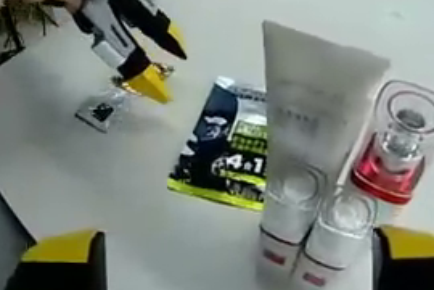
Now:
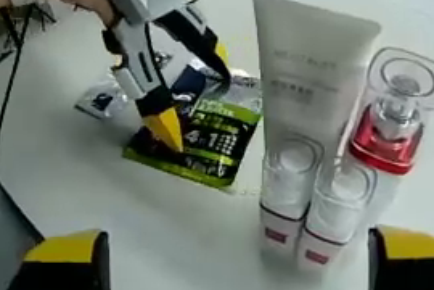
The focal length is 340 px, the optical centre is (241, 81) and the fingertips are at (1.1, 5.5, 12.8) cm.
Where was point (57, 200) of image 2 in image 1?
[54, 209]
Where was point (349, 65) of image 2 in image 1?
[356, 97]
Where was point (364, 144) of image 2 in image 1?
[366, 174]
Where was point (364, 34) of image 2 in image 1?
[372, 68]
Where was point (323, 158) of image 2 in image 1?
[326, 187]
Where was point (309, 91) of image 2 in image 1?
[314, 120]
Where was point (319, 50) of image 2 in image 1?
[326, 82]
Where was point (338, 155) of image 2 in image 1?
[340, 184]
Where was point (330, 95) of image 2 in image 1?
[335, 126]
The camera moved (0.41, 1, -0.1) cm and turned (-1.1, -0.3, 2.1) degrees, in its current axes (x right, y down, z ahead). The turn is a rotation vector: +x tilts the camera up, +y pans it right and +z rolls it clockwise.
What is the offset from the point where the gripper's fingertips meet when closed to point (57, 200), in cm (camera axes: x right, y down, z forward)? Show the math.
Match in image 1: (54, 209)
Lens distortion: too large to triangulate
Estimated depth ≈ 27.2 cm
Right of the camera ≈ -17.4 cm
Down from the camera ≈ 11.2 cm
From the fingertips = (right, down, depth) - fingertips = (-17.4, 11.2, 27.2) - (1.1, 5.5, 12.8) = (-18.5, 5.7, 14.4) cm
Would closing now pinch that exact spot? no
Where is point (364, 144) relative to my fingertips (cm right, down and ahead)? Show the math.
Match in image 1: (366, 174)
Lens distortion: too large to triangulate
Estimated depth ≈ 15.9 cm
Right of the camera ≈ 6.1 cm
Down from the camera ≈ 3.1 cm
From the fingertips = (right, down, depth) - fingertips = (6.1, 3.1, 15.9) - (1.1, 5.5, 12.8) = (5.0, -2.4, 3.1) cm
Would closing now pinch that exact spot? no
